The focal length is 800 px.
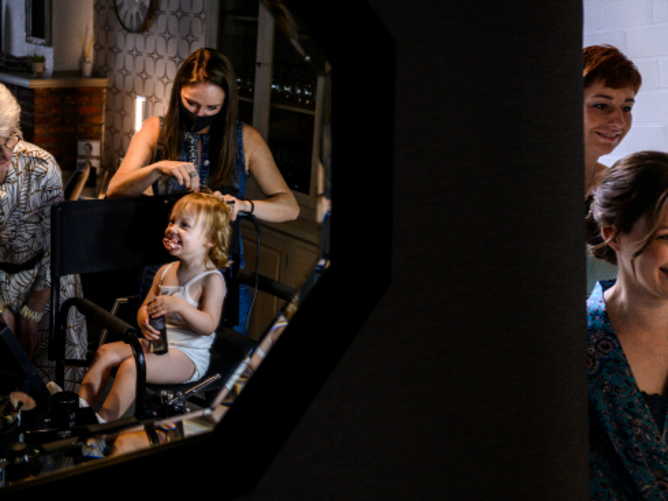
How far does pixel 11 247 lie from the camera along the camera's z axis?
1.09 meters

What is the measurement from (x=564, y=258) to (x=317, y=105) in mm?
326

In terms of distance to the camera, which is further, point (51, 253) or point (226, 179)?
point (51, 253)

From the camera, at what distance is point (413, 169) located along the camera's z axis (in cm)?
73

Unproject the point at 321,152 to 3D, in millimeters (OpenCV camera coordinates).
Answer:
(-11, -84, 684)

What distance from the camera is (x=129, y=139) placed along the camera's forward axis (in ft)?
3.44

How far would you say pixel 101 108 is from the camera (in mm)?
1349

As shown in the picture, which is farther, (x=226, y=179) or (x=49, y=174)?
(x=49, y=174)

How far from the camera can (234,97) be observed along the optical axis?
2.55 ft

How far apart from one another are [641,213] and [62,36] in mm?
1900

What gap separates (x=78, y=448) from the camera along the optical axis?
1.97 ft

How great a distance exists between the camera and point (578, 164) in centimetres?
84

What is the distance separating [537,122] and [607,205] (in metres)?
0.42

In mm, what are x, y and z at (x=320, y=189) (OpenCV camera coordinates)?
(-12, -52, 682)

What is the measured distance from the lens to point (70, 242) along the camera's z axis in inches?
37.8

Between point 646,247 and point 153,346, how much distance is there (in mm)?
704

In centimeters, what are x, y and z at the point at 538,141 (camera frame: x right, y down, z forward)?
(20, -11, 80)

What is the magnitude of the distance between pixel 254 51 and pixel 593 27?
1.72 meters

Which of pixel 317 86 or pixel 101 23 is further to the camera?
pixel 101 23

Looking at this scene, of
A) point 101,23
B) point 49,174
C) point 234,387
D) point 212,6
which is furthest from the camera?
point 101,23

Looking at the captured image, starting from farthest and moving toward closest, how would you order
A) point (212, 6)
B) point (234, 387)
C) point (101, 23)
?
point (101, 23) > point (212, 6) > point (234, 387)

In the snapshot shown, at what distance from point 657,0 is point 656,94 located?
9.1 inches

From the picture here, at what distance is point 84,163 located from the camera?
46.3 inches
